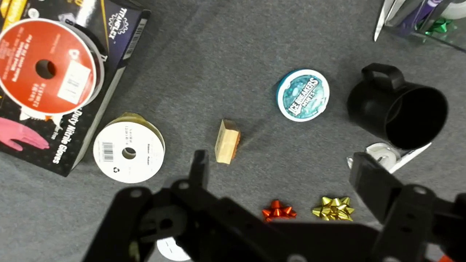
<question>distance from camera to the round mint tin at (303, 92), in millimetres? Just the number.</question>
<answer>389</answer>
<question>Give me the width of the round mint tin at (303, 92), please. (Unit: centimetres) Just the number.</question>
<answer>7.9</answer>
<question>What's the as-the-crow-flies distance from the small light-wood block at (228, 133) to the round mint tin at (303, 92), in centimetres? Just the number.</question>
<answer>12.6</answer>
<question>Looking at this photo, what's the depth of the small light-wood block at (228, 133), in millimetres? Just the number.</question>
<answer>365</answer>
